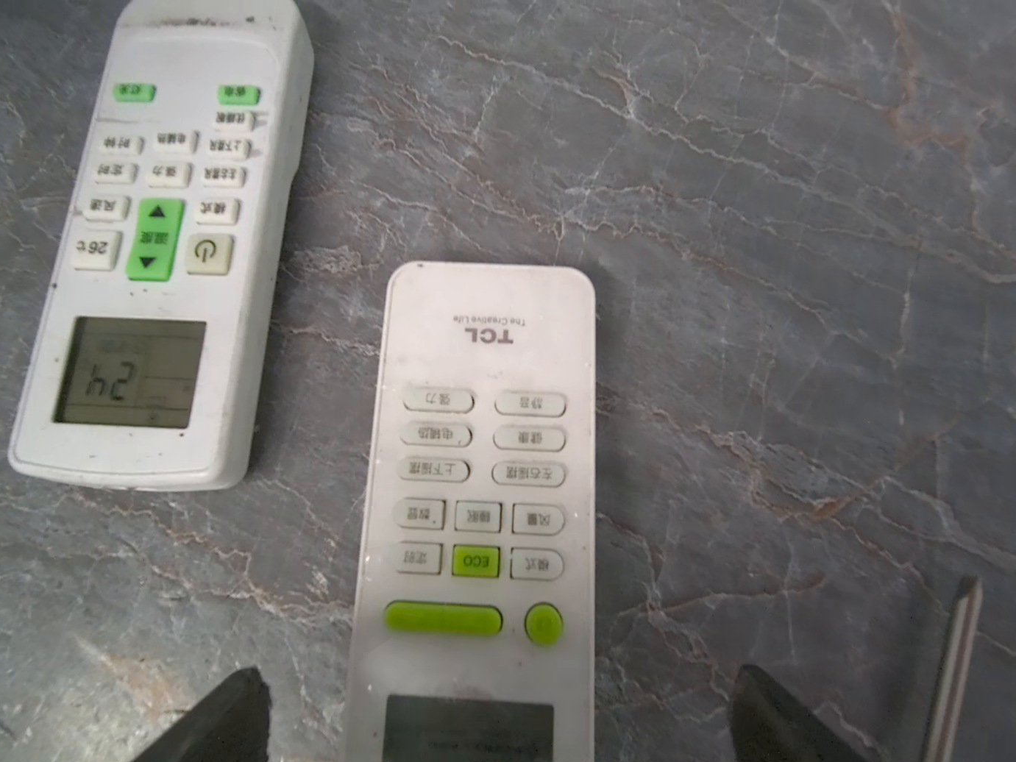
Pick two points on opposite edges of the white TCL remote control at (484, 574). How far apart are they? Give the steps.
Actual span ≈ 5.5 cm
Opposite edges: (359, 572), (593, 576)
Span in pixels = √((593 − 359)² + (576 − 572)²) = 234 px
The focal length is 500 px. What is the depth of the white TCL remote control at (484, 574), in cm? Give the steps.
Distance = focal length × actual span / span in pixels = 500 × 5.5 / 234 = 11.8 cm
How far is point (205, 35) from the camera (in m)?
0.146
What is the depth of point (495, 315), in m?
0.131
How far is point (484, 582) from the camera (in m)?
0.117
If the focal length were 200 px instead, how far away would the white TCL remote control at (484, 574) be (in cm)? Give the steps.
Distance = focal length × actual span / span in pixels = 200 × 5.5 / 234 = 4.7 cm
